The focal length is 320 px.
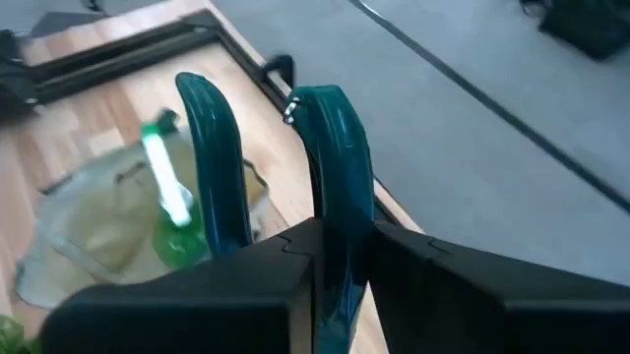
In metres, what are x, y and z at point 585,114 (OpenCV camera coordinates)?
(1.542, -0.370, 1.817)

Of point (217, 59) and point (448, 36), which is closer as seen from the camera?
point (217, 59)

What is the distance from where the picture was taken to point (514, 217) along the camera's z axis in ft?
4.705

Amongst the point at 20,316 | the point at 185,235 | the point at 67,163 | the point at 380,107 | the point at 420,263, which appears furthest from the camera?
the point at 380,107

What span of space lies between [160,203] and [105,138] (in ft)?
0.653

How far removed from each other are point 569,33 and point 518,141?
1117 mm

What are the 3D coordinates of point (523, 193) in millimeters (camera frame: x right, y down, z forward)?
(983, 67, 1508)

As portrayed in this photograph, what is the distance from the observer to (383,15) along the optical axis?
222.9 centimetres

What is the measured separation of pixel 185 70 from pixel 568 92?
222.7cm

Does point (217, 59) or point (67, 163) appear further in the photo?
point (217, 59)

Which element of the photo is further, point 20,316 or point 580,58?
point 580,58

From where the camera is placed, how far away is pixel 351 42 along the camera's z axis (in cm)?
204.8

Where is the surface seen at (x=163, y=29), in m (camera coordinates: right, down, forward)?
(-0.285, -0.282, 0.597)

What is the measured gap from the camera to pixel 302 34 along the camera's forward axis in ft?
6.775

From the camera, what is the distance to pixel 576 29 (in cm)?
210.9

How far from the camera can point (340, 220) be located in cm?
9.3

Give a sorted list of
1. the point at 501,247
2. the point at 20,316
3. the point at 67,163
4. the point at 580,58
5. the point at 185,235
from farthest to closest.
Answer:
the point at 580,58
the point at 501,247
the point at 67,163
the point at 20,316
the point at 185,235

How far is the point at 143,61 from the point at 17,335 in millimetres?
455

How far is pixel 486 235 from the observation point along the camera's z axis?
4.529 ft

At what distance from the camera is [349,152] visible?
93 mm

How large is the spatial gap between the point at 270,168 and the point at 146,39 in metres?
0.360

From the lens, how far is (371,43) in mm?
2052

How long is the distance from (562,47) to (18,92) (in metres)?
2.793
